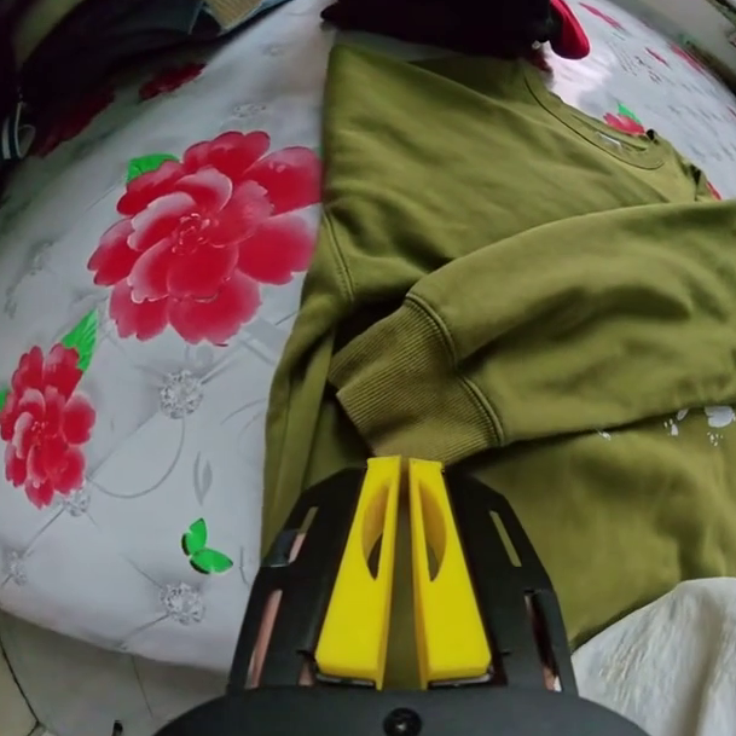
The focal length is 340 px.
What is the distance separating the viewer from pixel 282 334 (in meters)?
0.229

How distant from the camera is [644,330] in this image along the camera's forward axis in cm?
22.7

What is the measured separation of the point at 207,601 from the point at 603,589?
0.300 metres

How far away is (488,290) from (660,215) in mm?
258

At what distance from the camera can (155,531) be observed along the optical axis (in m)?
0.193

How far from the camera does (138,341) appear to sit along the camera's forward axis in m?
0.226

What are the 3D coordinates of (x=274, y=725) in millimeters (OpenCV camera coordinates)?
(-18, 55, 33)

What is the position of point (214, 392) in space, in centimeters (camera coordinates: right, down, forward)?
(-10.4, 1.2, 22.0)

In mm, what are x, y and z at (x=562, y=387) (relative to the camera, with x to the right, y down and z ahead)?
(132, 7, 210)

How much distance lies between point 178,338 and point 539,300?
24.3 centimetres

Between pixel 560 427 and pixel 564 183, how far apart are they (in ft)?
0.755

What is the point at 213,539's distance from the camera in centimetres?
19.3

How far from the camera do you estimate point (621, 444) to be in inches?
8.35

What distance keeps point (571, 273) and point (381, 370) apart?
0.489 feet

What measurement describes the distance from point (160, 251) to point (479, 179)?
254 mm

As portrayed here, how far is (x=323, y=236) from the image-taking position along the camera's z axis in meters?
0.222

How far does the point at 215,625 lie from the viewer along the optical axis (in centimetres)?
17.7

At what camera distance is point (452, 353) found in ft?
0.641
